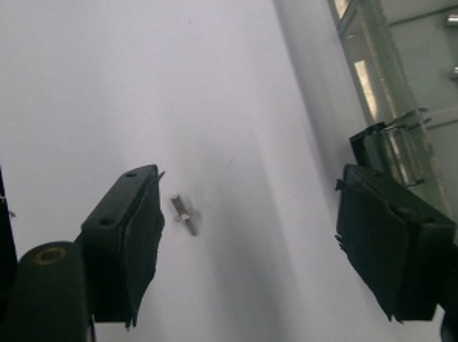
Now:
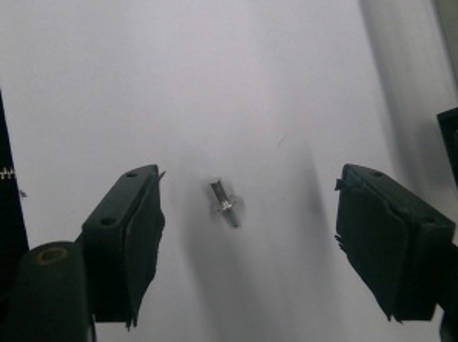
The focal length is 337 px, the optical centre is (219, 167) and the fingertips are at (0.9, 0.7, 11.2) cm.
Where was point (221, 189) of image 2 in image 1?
[181, 203]
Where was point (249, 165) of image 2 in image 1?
[204, 183]
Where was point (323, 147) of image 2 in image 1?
[265, 166]
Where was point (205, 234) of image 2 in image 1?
[170, 242]
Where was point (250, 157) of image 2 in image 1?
[205, 176]
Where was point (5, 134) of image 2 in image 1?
out of view
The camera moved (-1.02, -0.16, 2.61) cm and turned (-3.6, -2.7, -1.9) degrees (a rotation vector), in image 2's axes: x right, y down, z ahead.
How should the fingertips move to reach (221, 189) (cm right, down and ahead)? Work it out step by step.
Match in image 1: (181, 203)
Lens distortion: small
Corrected for the turn = (181, 203) rotated by (3.6, 2.7, 1.9) degrees = (196, 181)
Shift in x = 196 − 221 = -25 px
Pixels from centre = 196 − 219 = -23 px
Depth = (focal length × move right − pixels from centre × move ahead) / shift = (337 × (-1.02) − (-23) × 2.61) / (-25) = (-343.74 − (-60.03)) / (-25) = -283.71 / (-25) = 11.3 cm
Right of the camera = (x − centre x) × depth / focal length = (221 − 219) × 11.3 / 337 = 0.1 cm
Down from the camera = (y − centre y) × depth / focal length = (189 − 167) × 11.3 / 337 = 0.7 cm
Offset = (right, down, depth) − fingertips = (0.1, 0.7, 11.3) − (0.9, 0.7, 11.2) = (-0.8, 0.0, 0.1) cm
Is that point where the fingertips would close? yes
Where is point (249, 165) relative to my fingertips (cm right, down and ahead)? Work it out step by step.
Match in image 1: (204, 183)
Lens distortion: small
Corrected for the turn = (204, 183) rotated by (3.6, 2.7, 1.9) degrees = (220, 162)
Shift in x = 220 − 249 = -29 px
Pixels from centre = 220 − 219 = 1 px
Depth = (focal length × move right − pixels from centre × move ahead) / shift = (337 × (-1.02) − 1 × 2.61) / (-29) = (-343.74 − 2.61) / (-29) = -346.35 / (-29) = 11.9 cm
Right of the camera = (x − centre x) × depth / focal length = (249 − 219) × 11.9 / 337 = 1.1 cm
Down from the camera = (y − centre y) × depth / focal length = (165 − 167) × 11.9 / 337 = -0.1 cm
Offset = (right, down, depth) − fingertips = (1.1, -0.1, 11.9) − (0.9, 0.7, 11.2) = (0.2, -0.8, 0.7) cm
Is that point where the fingertips would close? maybe
